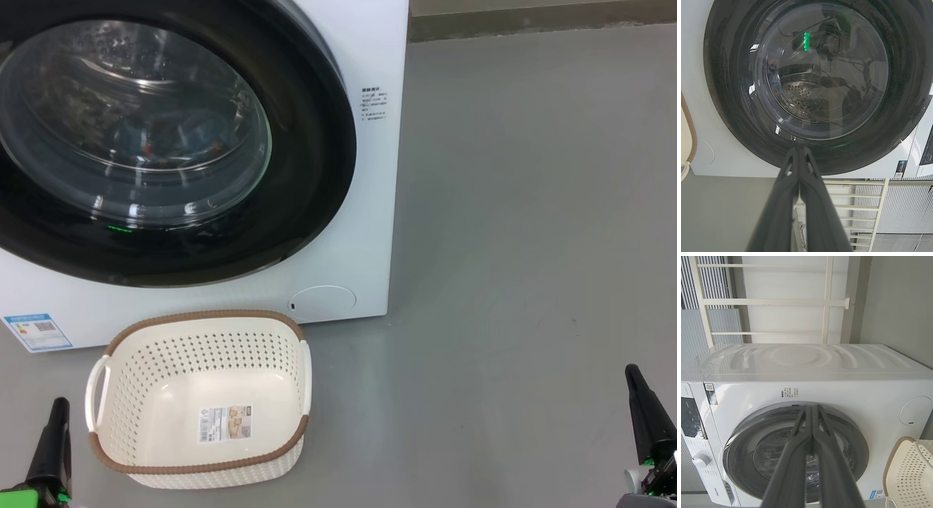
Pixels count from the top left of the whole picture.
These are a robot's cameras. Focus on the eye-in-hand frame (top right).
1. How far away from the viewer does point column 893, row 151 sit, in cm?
42.2 centimetres.
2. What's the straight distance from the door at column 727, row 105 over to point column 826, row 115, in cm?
23.3 centimetres.
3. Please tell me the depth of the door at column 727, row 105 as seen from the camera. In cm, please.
37.1 centimetres.
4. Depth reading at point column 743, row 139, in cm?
40.9 centimetres.
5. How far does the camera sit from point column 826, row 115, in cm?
43.1 centimetres.
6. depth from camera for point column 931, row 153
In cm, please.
41.2 centimetres.
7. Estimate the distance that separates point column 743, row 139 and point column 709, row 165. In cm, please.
20.7 centimetres.
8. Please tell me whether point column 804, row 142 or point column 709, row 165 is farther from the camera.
Point column 709, row 165.
